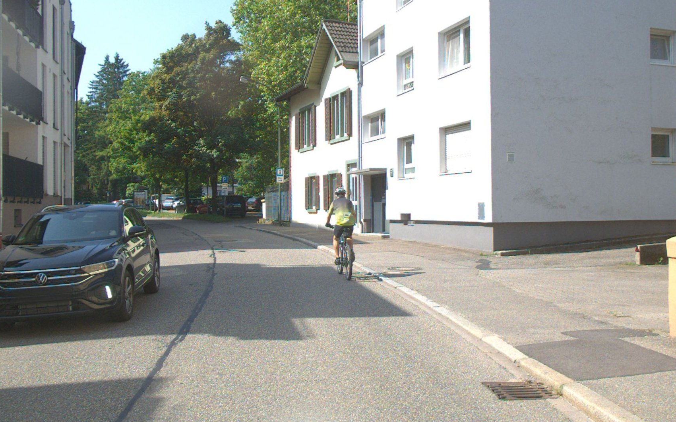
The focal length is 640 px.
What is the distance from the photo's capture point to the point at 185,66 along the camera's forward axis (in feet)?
155

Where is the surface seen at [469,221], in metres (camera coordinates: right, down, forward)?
(3.76, 0.28, 18.33)

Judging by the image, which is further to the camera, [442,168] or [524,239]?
[442,168]

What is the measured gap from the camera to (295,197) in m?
33.9

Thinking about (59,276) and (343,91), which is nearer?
(59,276)

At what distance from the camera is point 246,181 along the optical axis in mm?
66606

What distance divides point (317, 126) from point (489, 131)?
14.6m

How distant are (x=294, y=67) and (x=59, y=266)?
34277 mm

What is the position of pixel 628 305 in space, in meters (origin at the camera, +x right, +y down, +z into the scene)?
(4.14, 1.28, 9.21)

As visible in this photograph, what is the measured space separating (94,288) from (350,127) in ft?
62.9

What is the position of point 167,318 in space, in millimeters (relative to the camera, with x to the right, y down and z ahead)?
(-2249, 1355, 8462)

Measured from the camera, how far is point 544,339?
6877 mm

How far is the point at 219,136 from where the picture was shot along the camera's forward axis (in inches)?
1721

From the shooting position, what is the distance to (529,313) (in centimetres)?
856

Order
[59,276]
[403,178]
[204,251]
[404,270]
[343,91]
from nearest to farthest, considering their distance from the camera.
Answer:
1. [59,276]
2. [404,270]
3. [204,251]
4. [403,178]
5. [343,91]

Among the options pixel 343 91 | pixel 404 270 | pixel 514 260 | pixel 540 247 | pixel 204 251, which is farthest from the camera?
pixel 343 91

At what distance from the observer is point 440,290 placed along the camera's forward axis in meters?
11.0

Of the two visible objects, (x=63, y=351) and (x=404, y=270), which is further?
(x=404, y=270)

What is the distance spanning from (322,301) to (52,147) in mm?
21400

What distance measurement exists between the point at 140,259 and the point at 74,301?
116cm

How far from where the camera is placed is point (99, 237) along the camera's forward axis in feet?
30.9

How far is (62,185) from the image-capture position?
2882 cm

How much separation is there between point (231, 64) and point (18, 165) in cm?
2718
